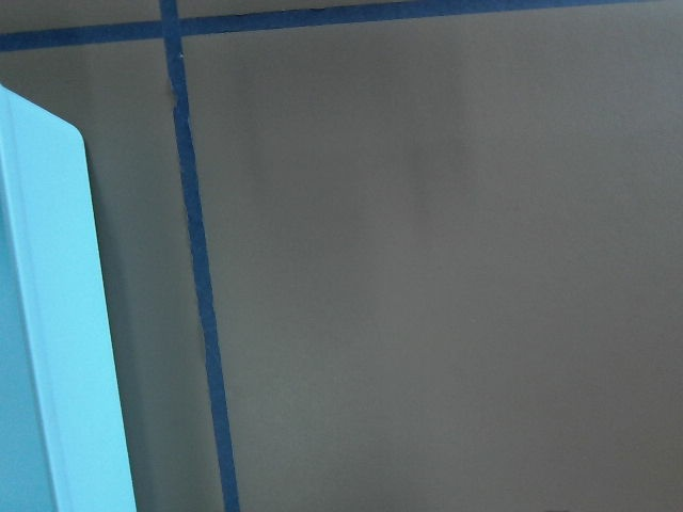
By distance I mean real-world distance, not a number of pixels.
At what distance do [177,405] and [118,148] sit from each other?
167 mm

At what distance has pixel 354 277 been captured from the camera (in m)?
0.320

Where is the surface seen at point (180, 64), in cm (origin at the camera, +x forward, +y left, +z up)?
(29.9, 9.8, 11.5)

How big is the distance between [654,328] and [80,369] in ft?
1.174

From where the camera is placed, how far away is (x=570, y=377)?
33.7 centimetres

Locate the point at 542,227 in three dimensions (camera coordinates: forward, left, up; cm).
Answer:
(32.5, -13.1, 1.8)

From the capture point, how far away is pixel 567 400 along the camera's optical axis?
0.338 metres

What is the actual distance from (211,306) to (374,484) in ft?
0.535

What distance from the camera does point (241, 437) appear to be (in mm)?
326

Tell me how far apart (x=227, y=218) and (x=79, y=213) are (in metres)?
0.082

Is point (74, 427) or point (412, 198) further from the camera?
point (412, 198)

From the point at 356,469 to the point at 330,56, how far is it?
0.270m

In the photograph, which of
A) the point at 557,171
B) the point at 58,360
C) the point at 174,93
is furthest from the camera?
the point at 557,171

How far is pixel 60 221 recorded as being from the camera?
9.68 inches

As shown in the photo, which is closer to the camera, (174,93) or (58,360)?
(58,360)

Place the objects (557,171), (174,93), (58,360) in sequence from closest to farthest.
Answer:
(58,360) → (174,93) → (557,171)

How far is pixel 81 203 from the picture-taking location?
10.89 inches

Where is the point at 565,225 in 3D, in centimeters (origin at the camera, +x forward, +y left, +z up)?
(32.6, -14.7, 1.9)

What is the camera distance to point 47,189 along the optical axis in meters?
0.235

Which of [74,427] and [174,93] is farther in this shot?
[174,93]

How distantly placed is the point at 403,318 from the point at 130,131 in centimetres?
20.8

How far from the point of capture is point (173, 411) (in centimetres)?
32.0

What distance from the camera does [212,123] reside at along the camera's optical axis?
304 millimetres
